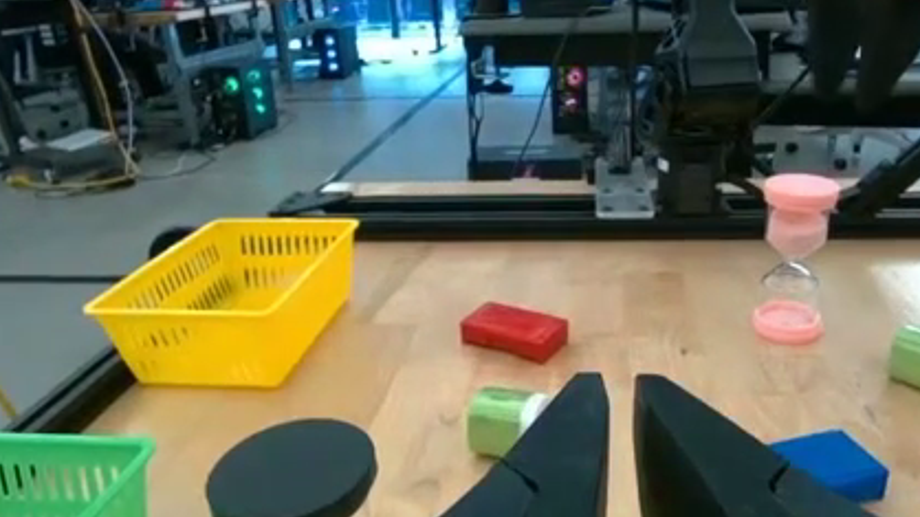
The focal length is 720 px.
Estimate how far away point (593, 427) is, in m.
0.085
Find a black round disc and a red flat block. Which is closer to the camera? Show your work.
Black round disc: pixel (289, 478), depth ~ 19.4 cm
Red flat block: pixel (516, 331), depth ~ 44.1 cm
Compare the depths: 19.4 < 44.1
Answer: black round disc
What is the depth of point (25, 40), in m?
3.575
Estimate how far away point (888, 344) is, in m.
0.445
